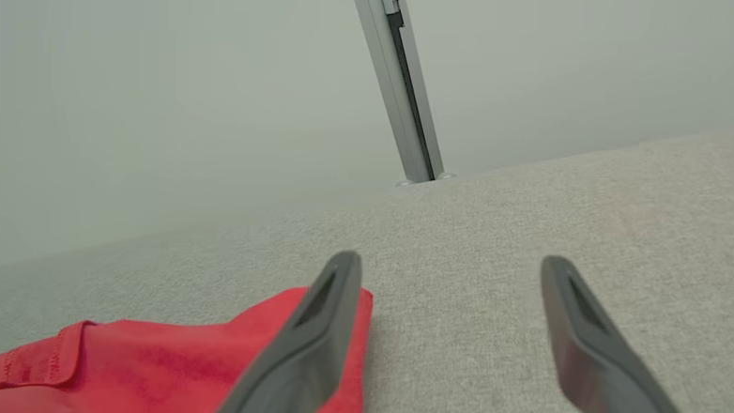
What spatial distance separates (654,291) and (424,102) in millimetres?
513

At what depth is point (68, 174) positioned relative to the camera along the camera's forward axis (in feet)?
2.88

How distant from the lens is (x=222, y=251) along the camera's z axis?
1.359ft

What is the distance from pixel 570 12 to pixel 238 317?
1.847ft

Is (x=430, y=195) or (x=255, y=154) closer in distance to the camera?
(x=430, y=195)

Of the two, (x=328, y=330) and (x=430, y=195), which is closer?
(x=328, y=330)

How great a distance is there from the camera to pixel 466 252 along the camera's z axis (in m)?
0.29

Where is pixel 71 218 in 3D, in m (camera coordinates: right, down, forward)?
(-0.526, 0.024, 0.927)

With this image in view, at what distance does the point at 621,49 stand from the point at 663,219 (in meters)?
0.42

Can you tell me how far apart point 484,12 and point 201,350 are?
0.55 meters

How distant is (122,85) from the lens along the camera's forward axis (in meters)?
0.77

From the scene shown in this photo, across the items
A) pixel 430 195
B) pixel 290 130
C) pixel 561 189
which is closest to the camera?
pixel 561 189

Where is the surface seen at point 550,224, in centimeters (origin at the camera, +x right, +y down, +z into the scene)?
(12.3, 1.2, 29.6)

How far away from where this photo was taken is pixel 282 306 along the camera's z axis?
0.24 metres

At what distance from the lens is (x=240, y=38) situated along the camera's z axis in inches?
27.51

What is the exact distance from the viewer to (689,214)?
26.1cm

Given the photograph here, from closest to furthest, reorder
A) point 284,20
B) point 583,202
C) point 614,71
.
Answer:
point 583,202, point 614,71, point 284,20

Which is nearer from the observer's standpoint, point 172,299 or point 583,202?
point 583,202

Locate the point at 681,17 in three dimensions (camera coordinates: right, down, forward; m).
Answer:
(0.406, -0.251, 0.547)

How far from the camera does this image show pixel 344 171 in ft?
2.51

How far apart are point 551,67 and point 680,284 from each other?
0.48 metres

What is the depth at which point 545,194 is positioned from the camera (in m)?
0.34

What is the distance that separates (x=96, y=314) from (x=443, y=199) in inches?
10.89
